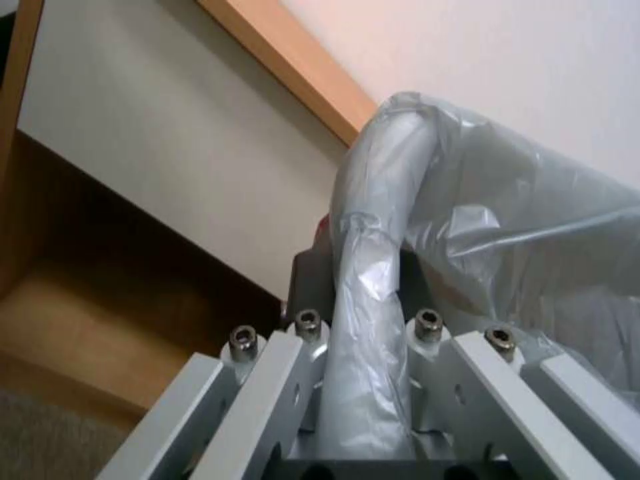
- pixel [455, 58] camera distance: 23.1 inches.
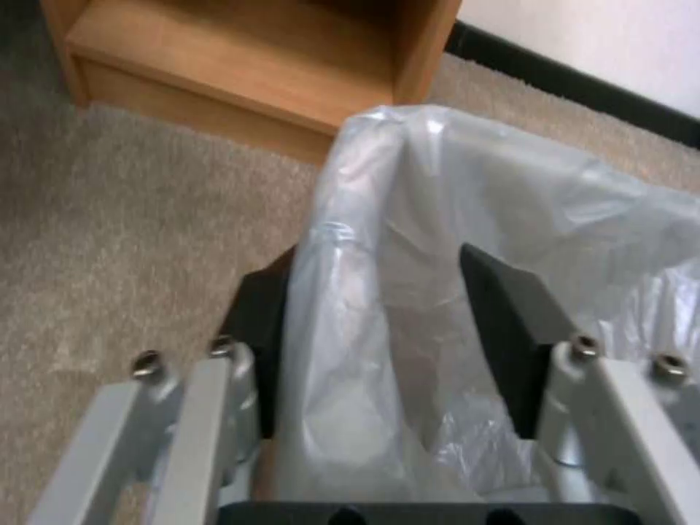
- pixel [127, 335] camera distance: 13.3 inches.
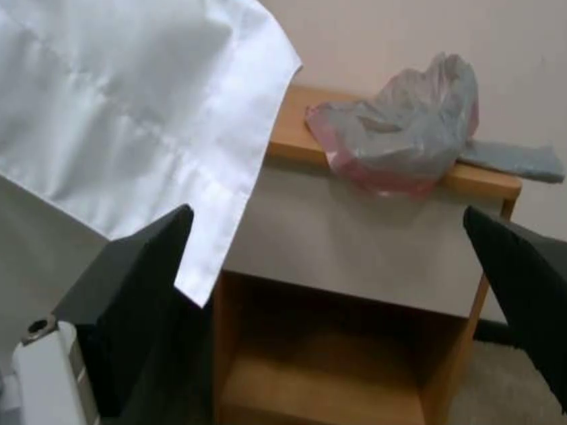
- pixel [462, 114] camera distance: 14.2 inches.
